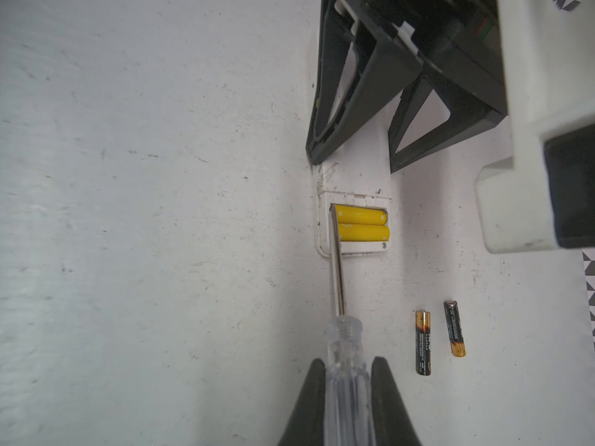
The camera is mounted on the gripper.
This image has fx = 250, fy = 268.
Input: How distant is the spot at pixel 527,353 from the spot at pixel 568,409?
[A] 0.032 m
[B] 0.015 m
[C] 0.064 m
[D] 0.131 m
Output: [D] 0.131 m
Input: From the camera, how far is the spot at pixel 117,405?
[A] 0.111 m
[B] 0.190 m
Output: [A] 0.111 m
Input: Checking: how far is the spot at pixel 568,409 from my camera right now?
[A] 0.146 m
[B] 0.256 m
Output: [B] 0.256 m
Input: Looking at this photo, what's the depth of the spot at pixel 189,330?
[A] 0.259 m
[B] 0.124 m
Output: [B] 0.124 m
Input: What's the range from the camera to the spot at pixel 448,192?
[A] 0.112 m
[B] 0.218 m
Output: [B] 0.218 m
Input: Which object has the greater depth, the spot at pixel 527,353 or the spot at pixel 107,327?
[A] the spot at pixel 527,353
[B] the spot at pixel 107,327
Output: [A] the spot at pixel 527,353
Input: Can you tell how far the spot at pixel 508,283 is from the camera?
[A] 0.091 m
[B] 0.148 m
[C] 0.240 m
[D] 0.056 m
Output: [C] 0.240 m
